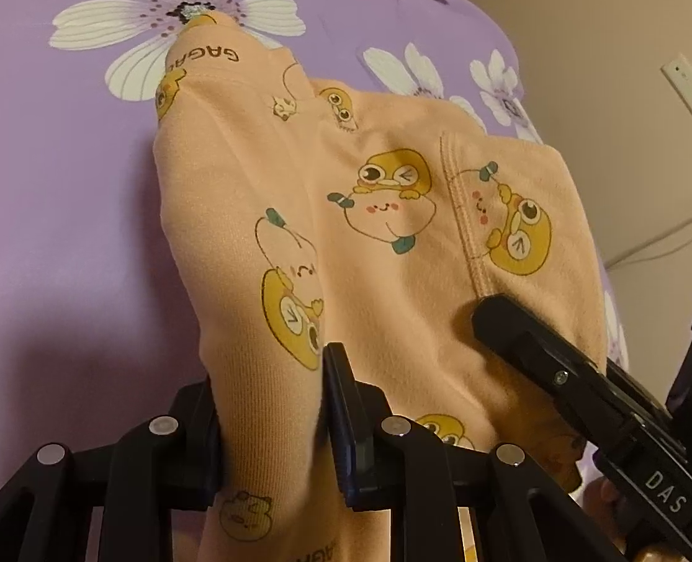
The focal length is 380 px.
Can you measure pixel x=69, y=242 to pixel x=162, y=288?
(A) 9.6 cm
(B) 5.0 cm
B
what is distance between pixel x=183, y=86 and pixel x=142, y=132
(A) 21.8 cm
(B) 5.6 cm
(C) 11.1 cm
C
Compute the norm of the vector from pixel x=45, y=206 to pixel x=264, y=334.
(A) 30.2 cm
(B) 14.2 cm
B
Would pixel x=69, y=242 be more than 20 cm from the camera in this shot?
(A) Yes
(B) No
B
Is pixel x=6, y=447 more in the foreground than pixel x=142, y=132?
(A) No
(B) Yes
B
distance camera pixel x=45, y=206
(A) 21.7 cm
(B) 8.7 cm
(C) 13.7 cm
C
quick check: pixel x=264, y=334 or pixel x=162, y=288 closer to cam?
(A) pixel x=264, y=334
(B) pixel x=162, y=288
A
